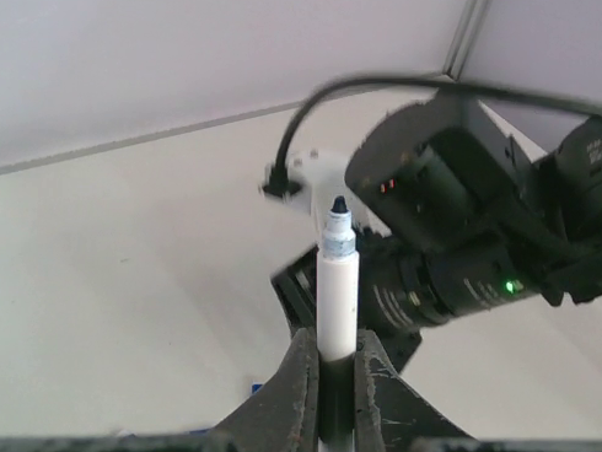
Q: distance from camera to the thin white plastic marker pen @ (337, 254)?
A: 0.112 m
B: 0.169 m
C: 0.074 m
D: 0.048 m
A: A
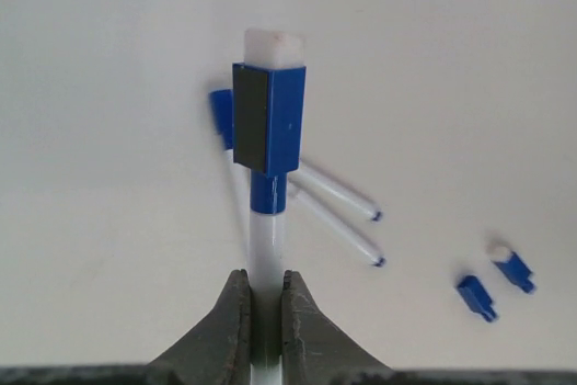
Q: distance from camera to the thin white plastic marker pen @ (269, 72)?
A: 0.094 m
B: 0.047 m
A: A
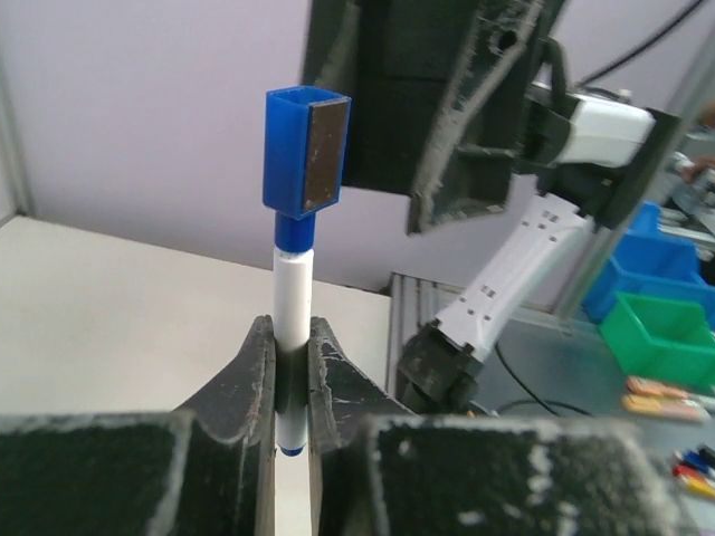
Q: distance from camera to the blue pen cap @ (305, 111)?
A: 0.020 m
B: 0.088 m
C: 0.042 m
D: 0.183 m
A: B
